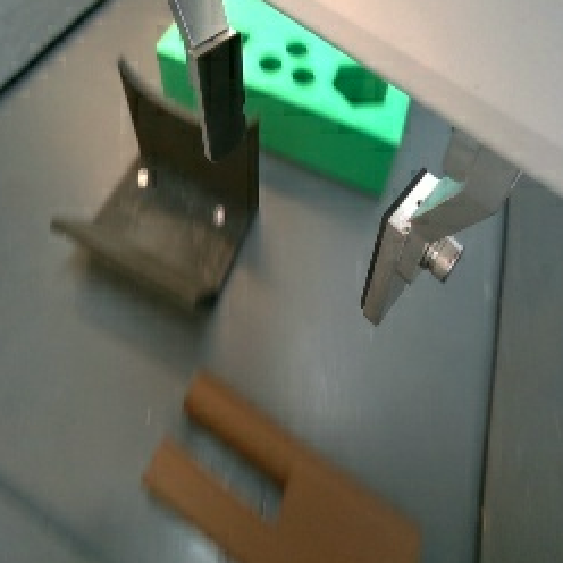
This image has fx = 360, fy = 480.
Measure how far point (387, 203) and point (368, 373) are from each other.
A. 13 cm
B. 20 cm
A.
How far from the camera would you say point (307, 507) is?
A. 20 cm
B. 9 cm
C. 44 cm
A.
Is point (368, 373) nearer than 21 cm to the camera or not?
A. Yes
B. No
B.
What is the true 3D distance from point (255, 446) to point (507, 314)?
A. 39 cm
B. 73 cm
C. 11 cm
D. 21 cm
D.
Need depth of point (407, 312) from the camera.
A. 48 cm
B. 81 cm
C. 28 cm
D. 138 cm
C.
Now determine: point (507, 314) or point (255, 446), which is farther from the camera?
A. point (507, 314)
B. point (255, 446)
A.
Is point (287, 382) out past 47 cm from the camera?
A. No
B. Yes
A.
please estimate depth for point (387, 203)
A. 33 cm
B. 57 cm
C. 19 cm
A.
